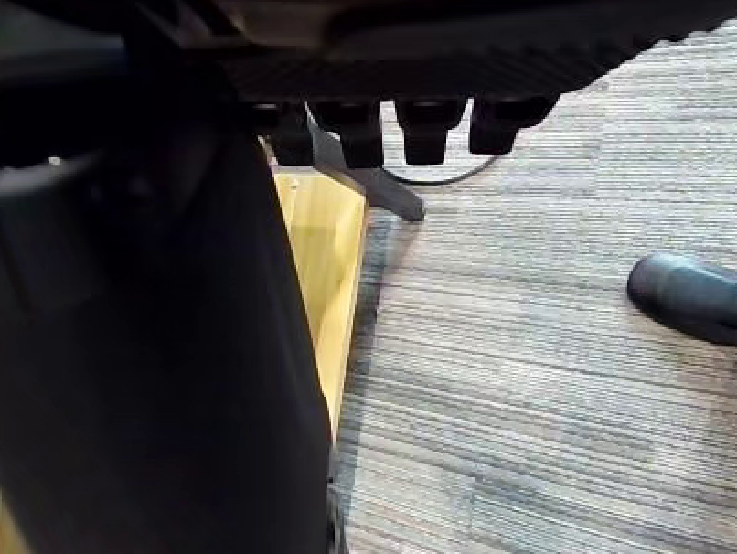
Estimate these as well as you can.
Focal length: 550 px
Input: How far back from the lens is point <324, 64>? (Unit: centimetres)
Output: It's about 5.9 centimetres away.
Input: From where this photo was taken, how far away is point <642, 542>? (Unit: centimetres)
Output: Estimated at 52.1 centimetres.
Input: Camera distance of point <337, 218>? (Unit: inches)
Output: About 22.0 inches from the camera.
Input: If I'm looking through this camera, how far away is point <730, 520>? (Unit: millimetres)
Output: That's 496 millimetres.
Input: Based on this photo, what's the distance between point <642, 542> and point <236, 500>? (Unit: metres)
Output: ~0.573 metres
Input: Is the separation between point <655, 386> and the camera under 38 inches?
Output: Yep
